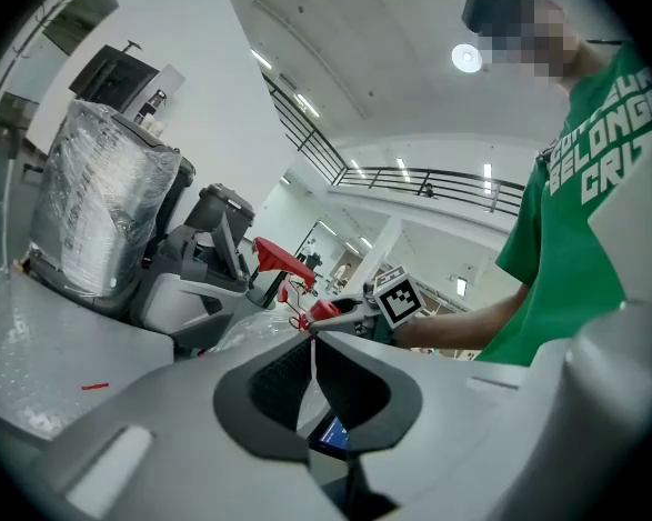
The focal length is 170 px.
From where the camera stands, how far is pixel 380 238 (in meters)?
2.93

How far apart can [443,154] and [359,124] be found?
3137 mm

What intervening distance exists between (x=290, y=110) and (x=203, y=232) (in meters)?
4.22

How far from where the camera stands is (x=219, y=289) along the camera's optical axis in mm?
787

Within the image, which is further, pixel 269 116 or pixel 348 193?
pixel 348 193

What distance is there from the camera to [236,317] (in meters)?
1.58

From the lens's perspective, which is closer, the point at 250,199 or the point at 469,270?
the point at 250,199

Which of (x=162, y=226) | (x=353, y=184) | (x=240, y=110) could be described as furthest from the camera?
(x=353, y=184)

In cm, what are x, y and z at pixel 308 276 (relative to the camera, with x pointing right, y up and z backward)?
(-23.0, -20.4, -216.1)

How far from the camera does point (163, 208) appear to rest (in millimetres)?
1037

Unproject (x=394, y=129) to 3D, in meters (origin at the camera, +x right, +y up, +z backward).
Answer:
(2.186, 3.977, -4.116)

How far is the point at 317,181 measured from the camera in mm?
4255

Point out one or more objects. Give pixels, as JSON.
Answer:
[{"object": "plastic-wrapped load", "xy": [97, 214]}]

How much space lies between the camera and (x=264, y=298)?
94.62 inches

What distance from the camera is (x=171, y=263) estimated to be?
0.63 metres

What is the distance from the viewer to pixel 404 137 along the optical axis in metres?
3.83

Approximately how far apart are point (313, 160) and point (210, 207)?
3969 mm

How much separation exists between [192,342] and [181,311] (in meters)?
0.25
